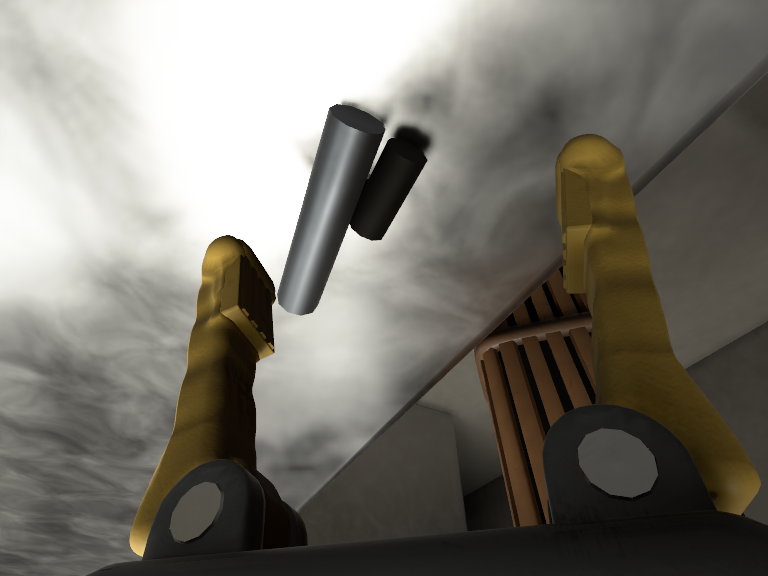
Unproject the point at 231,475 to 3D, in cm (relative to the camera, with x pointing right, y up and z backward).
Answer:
(-2.6, -3.2, -6.8)

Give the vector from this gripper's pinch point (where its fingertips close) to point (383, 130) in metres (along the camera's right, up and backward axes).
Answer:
(-0.005, 0.037, -0.013)

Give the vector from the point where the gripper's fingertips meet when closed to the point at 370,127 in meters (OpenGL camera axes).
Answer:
(-0.010, 0.037, -0.010)

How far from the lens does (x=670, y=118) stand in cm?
15.4

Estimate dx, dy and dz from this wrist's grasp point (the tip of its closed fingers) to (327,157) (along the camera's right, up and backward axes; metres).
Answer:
(-0.026, 0.027, -0.013)

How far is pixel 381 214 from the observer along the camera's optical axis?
0.165m

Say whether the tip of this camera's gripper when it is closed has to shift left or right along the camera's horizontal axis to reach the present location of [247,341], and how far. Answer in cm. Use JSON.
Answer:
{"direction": "left", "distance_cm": 4.4}

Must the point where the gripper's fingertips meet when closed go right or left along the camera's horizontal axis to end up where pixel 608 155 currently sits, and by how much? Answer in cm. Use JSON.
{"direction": "right", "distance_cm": 5.4}

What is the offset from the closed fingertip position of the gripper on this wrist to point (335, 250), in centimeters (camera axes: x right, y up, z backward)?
(-2.7, -0.5, -4.4)

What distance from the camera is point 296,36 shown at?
137 millimetres

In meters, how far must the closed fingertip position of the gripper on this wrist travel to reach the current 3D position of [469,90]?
0.062

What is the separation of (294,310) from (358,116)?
0.323ft

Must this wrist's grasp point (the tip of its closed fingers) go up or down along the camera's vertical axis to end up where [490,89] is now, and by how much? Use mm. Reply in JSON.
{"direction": "up", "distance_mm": 53}

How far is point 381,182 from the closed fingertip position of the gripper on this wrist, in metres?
0.032

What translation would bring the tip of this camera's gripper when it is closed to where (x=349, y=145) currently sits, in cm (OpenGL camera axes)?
(-1.7, 3.0, -0.8)

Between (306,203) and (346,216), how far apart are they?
17 millimetres

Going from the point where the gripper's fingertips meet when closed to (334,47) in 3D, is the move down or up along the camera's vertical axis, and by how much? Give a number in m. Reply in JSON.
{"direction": "up", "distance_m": 0.064}

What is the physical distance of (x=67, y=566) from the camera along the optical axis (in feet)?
2.042

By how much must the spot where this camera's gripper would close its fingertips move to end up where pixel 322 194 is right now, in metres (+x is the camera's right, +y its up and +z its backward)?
(-0.029, 0.016, -0.022)
